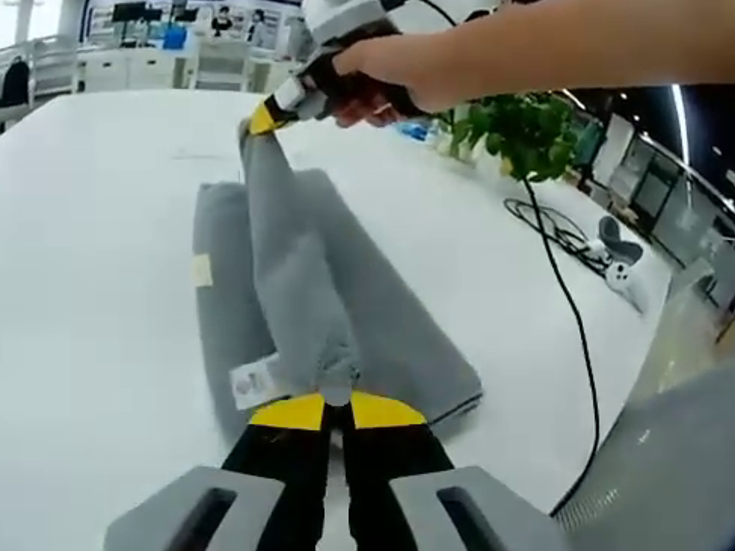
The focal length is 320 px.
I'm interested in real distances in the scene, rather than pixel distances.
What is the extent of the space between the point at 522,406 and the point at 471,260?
21.9 cm

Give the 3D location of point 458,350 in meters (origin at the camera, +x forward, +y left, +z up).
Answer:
(0.258, -0.076, -0.064)

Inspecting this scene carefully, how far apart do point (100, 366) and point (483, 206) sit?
2.144 ft

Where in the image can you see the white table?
(44, 289)

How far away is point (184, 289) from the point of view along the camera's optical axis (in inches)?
9.00

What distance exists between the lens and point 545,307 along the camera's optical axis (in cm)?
38.1

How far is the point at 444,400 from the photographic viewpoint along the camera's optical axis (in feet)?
0.70

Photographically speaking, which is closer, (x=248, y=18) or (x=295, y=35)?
(x=295, y=35)

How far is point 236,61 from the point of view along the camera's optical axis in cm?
205.4

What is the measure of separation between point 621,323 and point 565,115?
522 millimetres

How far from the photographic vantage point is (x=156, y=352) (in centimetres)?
17.8

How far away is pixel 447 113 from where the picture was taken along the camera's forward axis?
0.79m

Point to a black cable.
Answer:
[583,340]

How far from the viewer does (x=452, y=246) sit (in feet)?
1.39

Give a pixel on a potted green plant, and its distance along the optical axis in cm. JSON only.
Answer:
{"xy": [527, 130], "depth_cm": 63.7}

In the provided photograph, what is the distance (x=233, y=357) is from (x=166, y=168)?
0.32 meters

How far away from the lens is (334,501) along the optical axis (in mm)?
148

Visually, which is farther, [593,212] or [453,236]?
[593,212]

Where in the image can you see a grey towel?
(316,289)

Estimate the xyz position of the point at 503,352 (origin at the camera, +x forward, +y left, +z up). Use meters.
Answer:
(0.289, -0.133, -0.077)

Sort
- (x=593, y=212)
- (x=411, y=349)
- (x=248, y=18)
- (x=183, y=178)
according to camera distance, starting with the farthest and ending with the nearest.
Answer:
(x=248, y=18) > (x=593, y=212) > (x=183, y=178) > (x=411, y=349)
